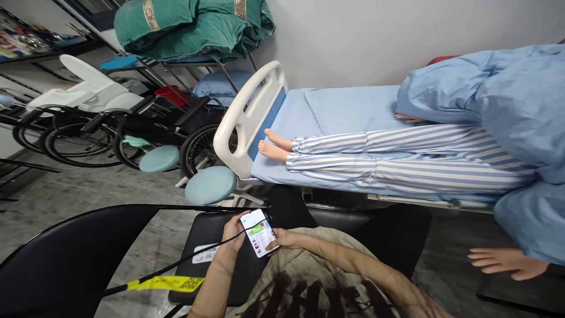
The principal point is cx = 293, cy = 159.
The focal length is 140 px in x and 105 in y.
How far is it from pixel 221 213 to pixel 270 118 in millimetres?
718

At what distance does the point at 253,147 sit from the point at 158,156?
808 mm

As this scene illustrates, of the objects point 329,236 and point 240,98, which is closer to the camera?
point 329,236

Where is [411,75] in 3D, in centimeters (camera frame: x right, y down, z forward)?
(50.5, -47.4, 58.7)

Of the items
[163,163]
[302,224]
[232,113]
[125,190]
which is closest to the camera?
[232,113]

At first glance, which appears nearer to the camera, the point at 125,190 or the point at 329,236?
the point at 329,236

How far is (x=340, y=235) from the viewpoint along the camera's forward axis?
458 mm

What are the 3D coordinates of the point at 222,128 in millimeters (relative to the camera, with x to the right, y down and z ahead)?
(-241, -139, 469)

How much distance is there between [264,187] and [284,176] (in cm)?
59.9

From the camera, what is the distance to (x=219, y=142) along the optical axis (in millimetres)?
461

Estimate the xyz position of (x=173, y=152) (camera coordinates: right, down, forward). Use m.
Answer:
(-0.836, -0.062, 0.960)

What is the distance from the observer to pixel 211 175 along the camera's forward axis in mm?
780

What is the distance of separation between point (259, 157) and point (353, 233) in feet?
1.872

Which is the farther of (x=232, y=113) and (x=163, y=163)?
(x=163, y=163)

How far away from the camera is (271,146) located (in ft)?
1.809

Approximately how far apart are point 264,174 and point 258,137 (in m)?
0.241

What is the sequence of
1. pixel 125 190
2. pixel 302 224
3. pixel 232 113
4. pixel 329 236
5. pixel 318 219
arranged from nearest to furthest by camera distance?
pixel 329 236
pixel 232 113
pixel 318 219
pixel 302 224
pixel 125 190

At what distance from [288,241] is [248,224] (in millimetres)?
140

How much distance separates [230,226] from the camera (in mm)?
391

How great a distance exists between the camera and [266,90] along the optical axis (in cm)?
69.1

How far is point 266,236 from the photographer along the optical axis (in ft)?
1.432

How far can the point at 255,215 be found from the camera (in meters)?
0.463

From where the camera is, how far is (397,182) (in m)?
0.488
